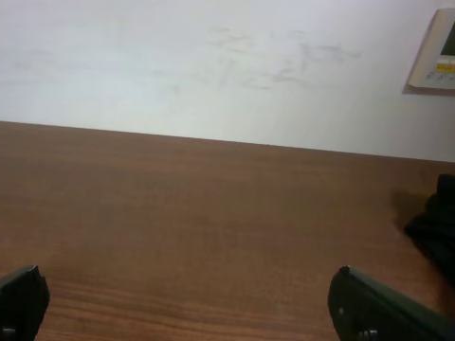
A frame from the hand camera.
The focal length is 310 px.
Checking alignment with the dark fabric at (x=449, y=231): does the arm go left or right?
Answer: right
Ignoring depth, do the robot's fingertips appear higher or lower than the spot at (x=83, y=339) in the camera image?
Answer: higher
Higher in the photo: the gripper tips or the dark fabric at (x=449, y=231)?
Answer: the dark fabric at (x=449, y=231)
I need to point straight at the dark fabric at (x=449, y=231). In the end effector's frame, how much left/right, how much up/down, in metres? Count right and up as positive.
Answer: [0.304, -0.141]
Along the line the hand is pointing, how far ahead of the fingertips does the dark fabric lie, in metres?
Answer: 0.222
